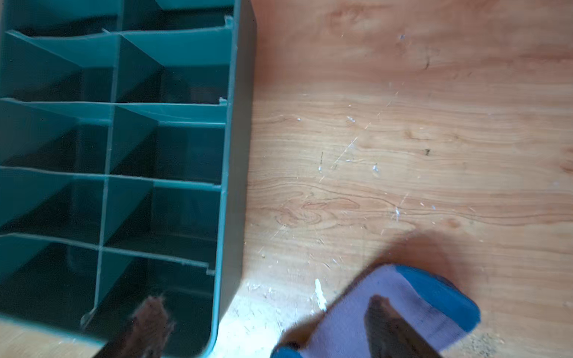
<question>Guess how far the spot at pixel (x=50, y=186) is from the lens.</question>
<answer>Looks like 10.0 inches.</answer>
<question>Does the spot at pixel (x=455, y=213) fall at a range of less than 5 inches from the camera?</question>
<answer>No</answer>
<question>I want to know how far the spot at pixel (x=487, y=290) is from the camera.</question>
<answer>Its depth is about 9.2 inches.</answer>
<question>I want to know how far the spot at pixel (x=18, y=99) is from the camera.</question>
<answer>Somewhere near 8.6 inches.</answer>
<question>Give the depth of the spot at pixel (x=330, y=333) relative to the camera.</question>
<answer>9.4 inches from the camera.</answer>
